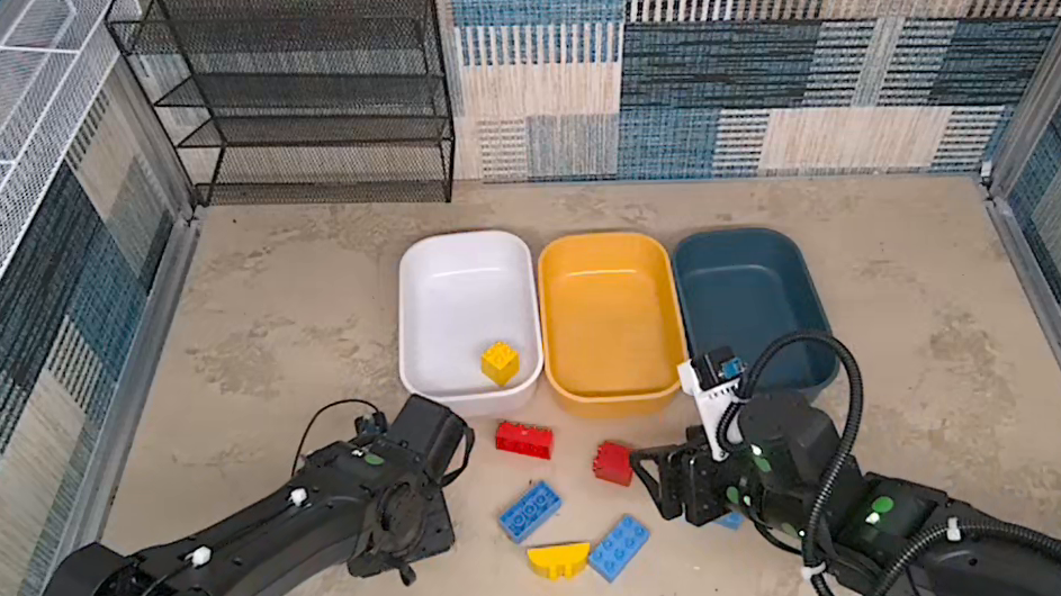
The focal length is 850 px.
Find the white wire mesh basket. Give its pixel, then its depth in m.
(65, 41), 0.912 m
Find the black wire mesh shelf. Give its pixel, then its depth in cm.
(276, 74), 112.2 cm
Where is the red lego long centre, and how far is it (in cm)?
(510, 436), 95.4 cm
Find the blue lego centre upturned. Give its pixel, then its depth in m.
(533, 508), 0.908 m
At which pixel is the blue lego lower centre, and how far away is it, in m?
(625, 541), 0.887 m
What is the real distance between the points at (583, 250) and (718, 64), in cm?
30.8
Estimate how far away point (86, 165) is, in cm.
102.5
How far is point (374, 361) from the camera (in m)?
1.048
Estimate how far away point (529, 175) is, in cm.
126.5
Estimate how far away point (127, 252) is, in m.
1.124
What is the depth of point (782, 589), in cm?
87.1
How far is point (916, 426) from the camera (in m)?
0.988
